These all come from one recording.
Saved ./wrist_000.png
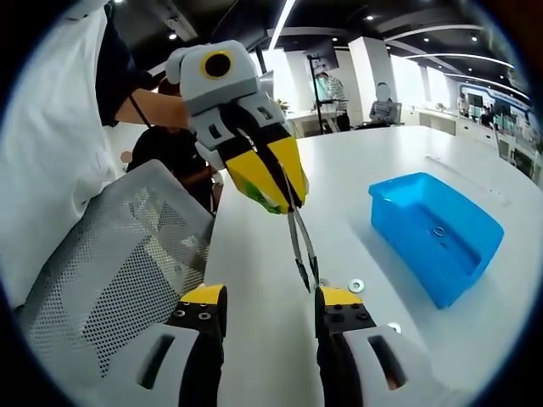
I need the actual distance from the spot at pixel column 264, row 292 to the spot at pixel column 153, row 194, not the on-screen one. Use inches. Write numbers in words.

Eight inches.

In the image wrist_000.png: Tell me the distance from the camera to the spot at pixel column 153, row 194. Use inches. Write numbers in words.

Nine inches.

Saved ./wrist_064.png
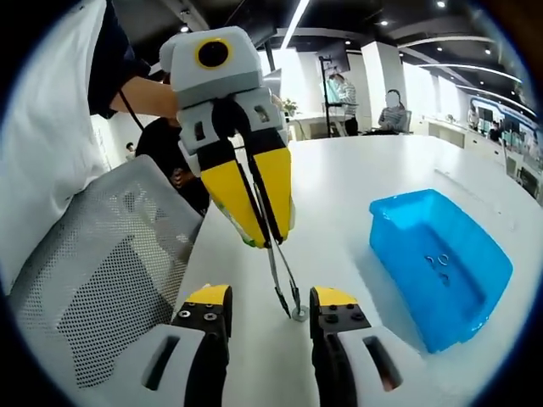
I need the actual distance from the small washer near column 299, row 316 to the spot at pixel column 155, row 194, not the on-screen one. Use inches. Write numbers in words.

Ten inches.

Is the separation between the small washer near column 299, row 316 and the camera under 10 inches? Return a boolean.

True

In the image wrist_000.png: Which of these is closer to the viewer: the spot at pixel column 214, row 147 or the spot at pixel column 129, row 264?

The spot at pixel column 214, row 147.

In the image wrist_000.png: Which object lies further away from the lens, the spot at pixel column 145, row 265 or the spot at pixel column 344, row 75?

The spot at pixel column 344, row 75.

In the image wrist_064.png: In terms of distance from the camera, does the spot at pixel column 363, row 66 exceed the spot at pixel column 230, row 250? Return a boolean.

True

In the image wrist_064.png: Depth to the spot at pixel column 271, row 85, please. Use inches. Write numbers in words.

Thirty inches.

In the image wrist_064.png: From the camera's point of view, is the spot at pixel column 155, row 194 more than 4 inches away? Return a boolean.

True

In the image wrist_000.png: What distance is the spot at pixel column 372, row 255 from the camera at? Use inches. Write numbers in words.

Seven inches.

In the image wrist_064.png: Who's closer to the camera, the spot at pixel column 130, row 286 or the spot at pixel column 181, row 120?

The spot at pixel column 181, row 120.

